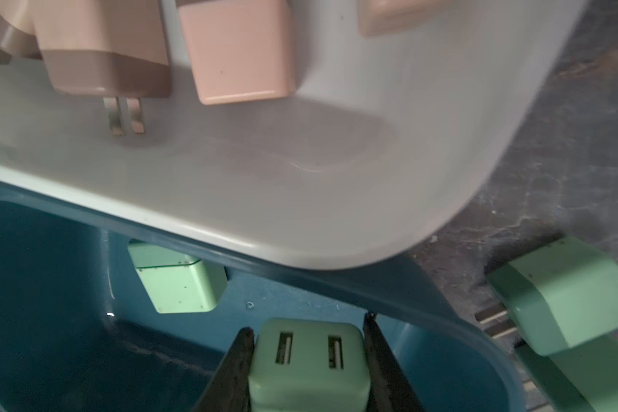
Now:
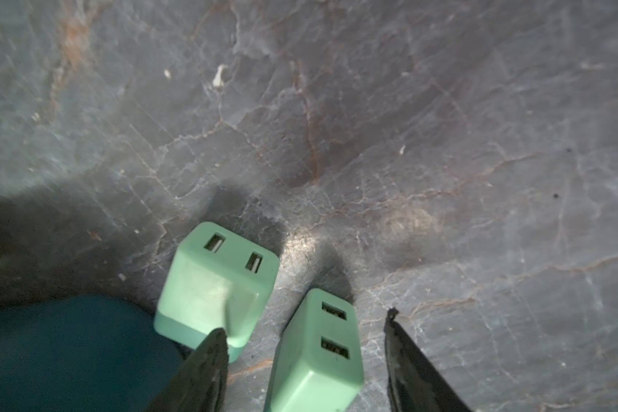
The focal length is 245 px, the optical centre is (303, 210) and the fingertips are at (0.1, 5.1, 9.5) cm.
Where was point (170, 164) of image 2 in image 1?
[584, 181]
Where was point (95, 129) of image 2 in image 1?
[555, 122]
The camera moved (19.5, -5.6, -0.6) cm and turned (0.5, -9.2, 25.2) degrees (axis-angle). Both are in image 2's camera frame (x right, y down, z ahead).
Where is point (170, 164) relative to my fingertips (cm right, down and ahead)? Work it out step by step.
In image 1: (584, 181)
Lens distortion: small
Without the rotation = (584, 181) rotated by (-0.5, 9.2, -25.2) degrees = (642, 24)
Disparity in x = 642 - 170 = 472 px
Pixels from centre = 642 - 303 = 339 px
Depth = (focal length * move right - pixels from centre * move ahead) / disparity = (245 * 19.5 - 339 * (-0.6)) / 472 = (4777.5 - (-203.4)) / 472 = 4980.9 / 472 = 10.6 cm
Right of the camera = (x - centre x) * depth / focal length = (170 - 303) * 10.6 / 245 = -5.8 cm
Down from the camera = (y - centre y) * depth / focal length = (164 - 210) * 10.6 / 245 = -2.0 cm
From the fingertips = (right, down, depth) - fingertips = (-5.8, -2.0, 10.6) - (0.1, 5.1, 9.5) = (-5.9, -7.1, 1.1) cm
Between the fingers? no
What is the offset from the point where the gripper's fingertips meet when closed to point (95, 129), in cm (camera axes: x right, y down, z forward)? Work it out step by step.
In image 1: (555, 122)
Lens distortion: small
Without the rotation = (555, 122) rotated by (-0.5, 9.2, -25.2) degrees = (570, -18)
Disparity in x = 570 - 95 = 475 px
Pixels from centre = 570 - 303 = 267 px
Depth = (focal length * move right - pixels from centre * move ahead) / disparity = (245 * 19.5 - 267 * (-0.6)) / 475 = (4777.5 - (-160.2)) / 475 = 4937.7 / 475 = 10.4 cm
Right of the camera: about -8.9 cm
Down from the camera: about -3.2 cm
From the fingertips = (right, down, depth) - fingertips = (-8.9, -3.2, 10.4) - (0.1, 5.1, 9.5) = (-9.0, -8.3, 0.9) cm
Between the fingers? no
